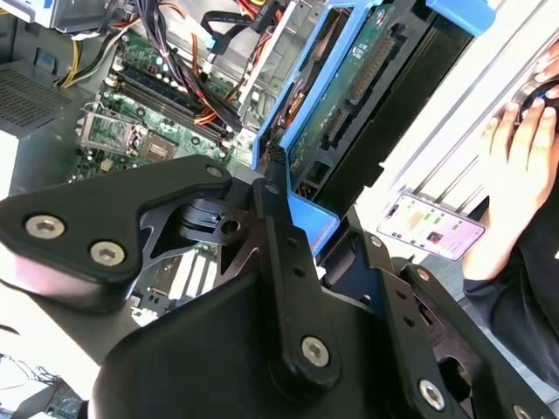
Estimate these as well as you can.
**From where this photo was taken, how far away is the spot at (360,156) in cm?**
The camera is 12.5 cm from the spot at (360,156).

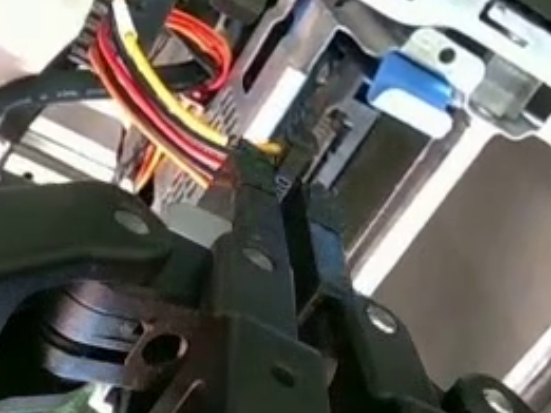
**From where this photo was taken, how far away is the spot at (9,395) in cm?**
The camera is 10.5 cm from the spot at (9,395).

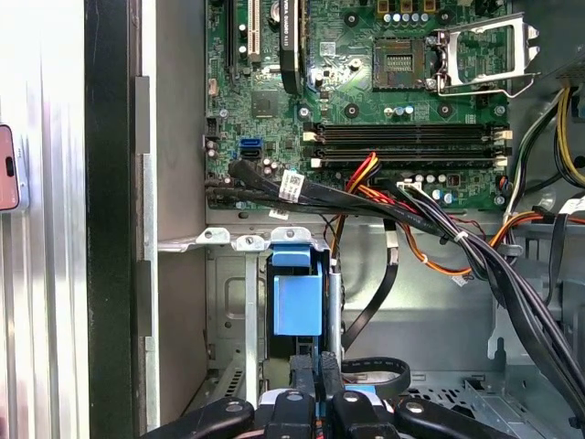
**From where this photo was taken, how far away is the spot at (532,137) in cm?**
The camera is 28.1 cm from the spot at (532,137).

